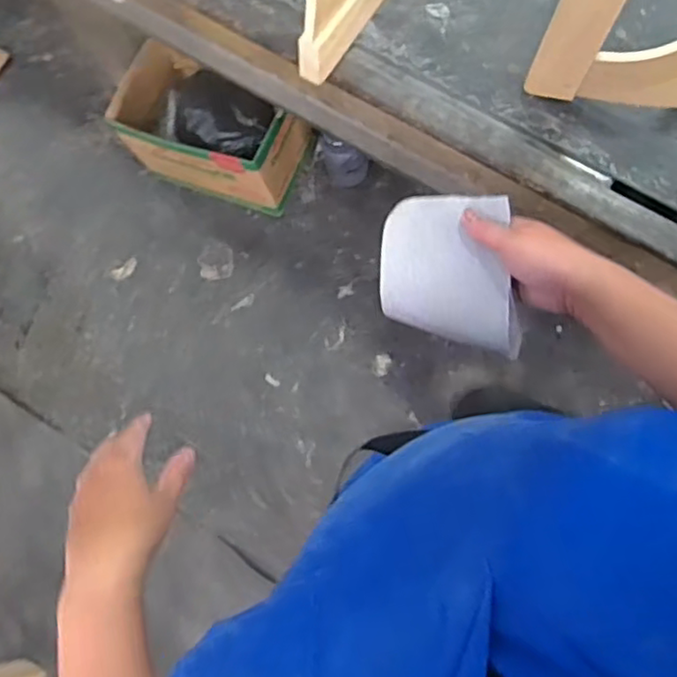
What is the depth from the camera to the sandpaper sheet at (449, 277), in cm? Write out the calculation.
Edges: (462, 196), (462, 345)
True span across the view ≈ 13.2 cm
Span in pixels = 345 − 196 = 149 px
Focal length ≈ 660 px
Depth = focal length × true span / span in pixels = 660 × 13.2 / 149 = 58.5 cm
